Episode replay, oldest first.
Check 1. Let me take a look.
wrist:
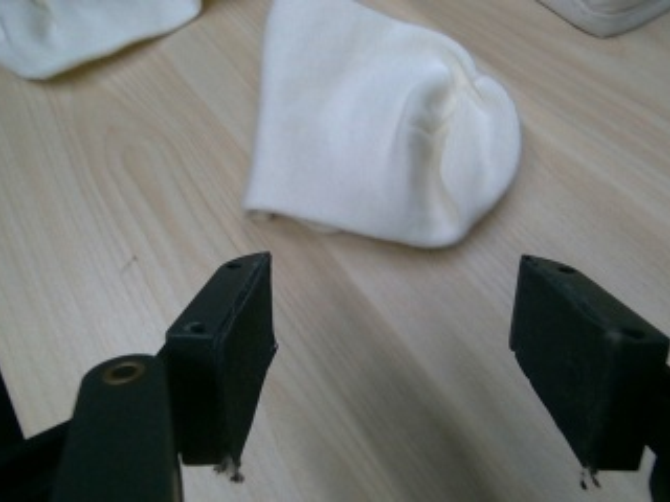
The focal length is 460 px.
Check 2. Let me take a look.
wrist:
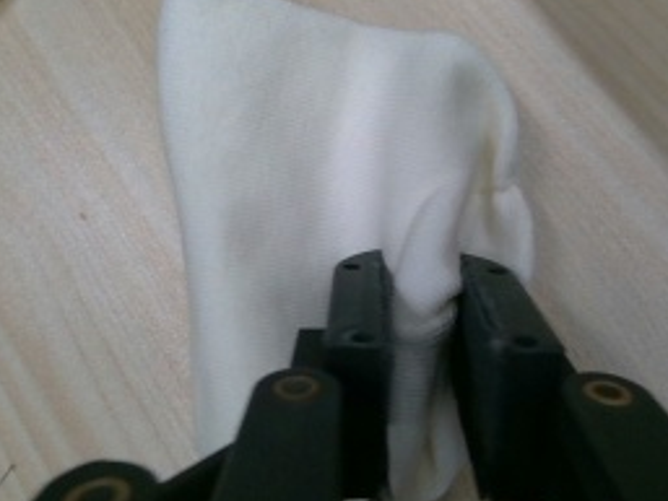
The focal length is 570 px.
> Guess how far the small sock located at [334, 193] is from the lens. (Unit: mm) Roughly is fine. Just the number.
94
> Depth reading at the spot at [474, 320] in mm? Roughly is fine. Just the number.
79
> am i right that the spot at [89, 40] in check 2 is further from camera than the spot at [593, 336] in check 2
yes
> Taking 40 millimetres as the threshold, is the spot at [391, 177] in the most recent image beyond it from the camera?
yes
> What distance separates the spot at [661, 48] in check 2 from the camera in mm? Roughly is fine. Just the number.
113
